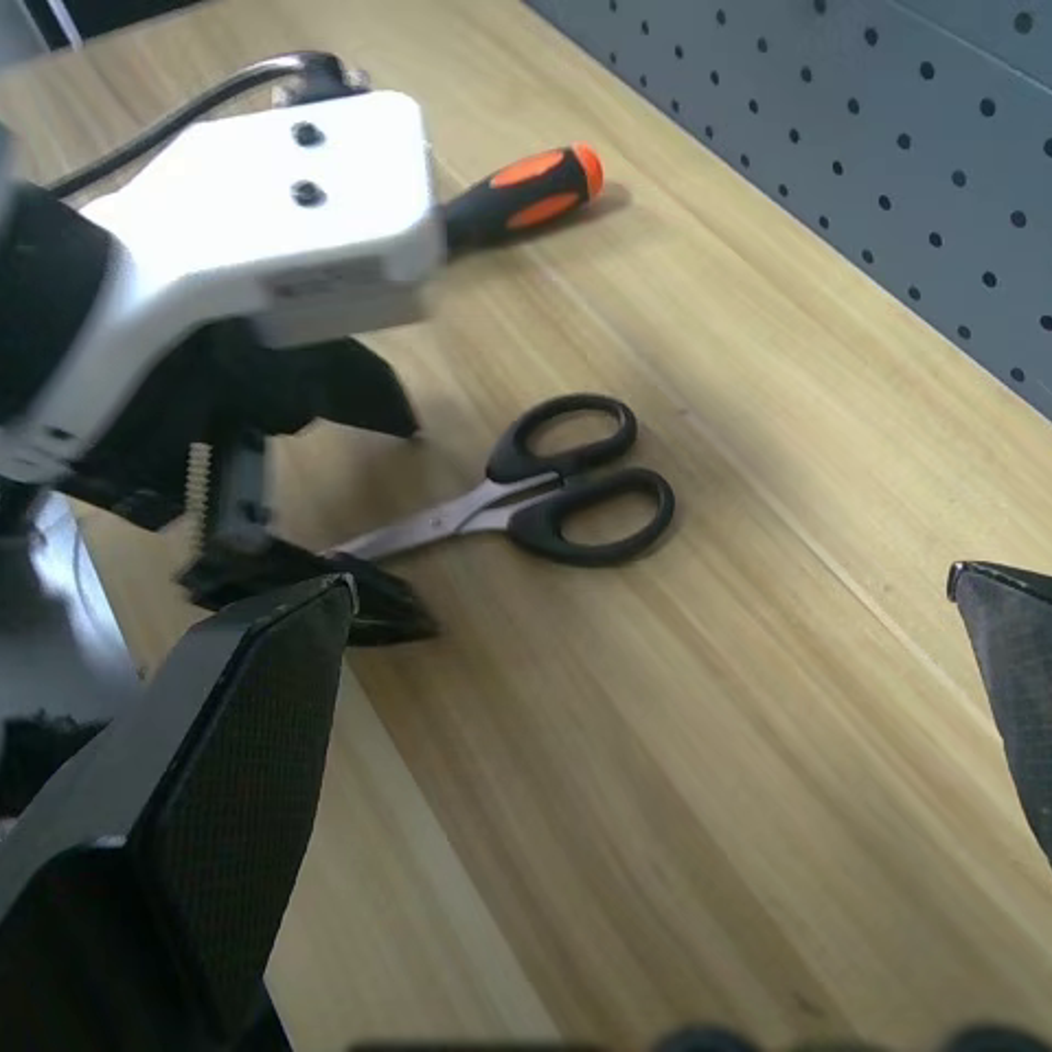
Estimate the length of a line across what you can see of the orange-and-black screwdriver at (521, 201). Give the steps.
True size ~ 2.5 cm
Edge pixels: (509, 166), (532, 230)
Size in pixels = sqrt((532 - 509)**2 + (230 - 166)**2) = 68 px
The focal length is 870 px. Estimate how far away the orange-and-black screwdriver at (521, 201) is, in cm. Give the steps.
Distance = focal length * true size / size in pixels = 870 * 2.5 / 68 = 32.0 cm
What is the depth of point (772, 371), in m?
0.314
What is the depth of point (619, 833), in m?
0.233
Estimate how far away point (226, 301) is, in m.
0.163
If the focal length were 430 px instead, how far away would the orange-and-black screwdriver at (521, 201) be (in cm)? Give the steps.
Distance = focal length * true size / size in pixels = 430 * 2.5 / 68 = 15.8 cm
